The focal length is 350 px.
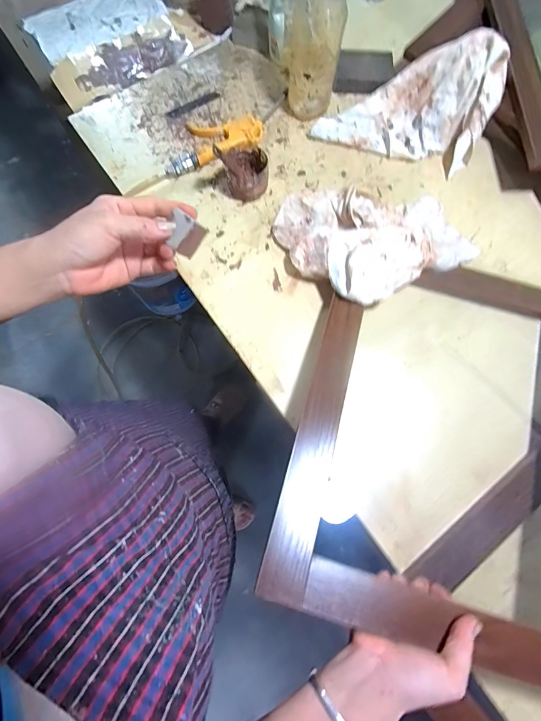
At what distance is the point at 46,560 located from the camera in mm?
187

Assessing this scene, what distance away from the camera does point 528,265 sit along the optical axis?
21.22 inches

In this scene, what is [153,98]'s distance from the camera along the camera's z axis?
24.12 inches

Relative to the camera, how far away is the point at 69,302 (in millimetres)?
1444

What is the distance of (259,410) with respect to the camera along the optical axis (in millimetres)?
1272

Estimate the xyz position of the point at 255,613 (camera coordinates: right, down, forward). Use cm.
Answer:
(-5.0, 83.3, 115.7)

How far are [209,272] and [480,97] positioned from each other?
484 mm

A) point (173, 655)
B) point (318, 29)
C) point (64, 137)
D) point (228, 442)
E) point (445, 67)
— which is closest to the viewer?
point (173, 655)

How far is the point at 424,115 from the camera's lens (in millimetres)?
575

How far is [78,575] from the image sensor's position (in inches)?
7.78

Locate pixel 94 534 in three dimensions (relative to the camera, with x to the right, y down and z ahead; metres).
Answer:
(-0.110, 0.109, 0.220)

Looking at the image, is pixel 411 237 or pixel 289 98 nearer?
pixel 411 237

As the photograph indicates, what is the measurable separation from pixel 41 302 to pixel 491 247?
0.611m

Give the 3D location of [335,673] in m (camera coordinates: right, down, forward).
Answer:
(0.057, 0.274, 0.309)

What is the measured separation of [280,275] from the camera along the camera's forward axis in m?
0.528

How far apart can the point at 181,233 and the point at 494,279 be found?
46.3cm

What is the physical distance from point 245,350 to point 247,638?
1.087 metres

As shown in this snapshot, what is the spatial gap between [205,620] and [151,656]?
0.048 m

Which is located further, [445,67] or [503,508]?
[445,67]

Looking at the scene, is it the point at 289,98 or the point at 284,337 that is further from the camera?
the point at 289,98

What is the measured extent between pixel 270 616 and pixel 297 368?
1.049 metres

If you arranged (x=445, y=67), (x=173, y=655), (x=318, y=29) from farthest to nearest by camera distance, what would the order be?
(x=445, y=67), (x=318, y=29), (x=173, y=655)

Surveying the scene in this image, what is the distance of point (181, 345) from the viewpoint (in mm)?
1445
